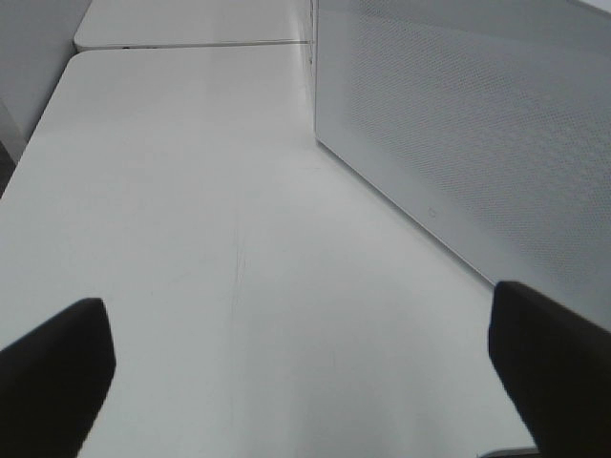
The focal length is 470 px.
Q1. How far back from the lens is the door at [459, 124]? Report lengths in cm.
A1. Its depth is about 38.1 cm.

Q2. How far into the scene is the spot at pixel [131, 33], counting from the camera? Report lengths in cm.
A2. Roughly 80.1 cm.

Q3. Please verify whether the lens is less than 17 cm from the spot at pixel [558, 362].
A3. yes

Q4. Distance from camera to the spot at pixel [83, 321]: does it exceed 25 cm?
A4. no

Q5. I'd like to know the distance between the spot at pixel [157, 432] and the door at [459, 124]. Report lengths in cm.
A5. roughly 33.1 cm

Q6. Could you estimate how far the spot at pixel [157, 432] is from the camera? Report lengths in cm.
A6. Looks like 35.0 cm.

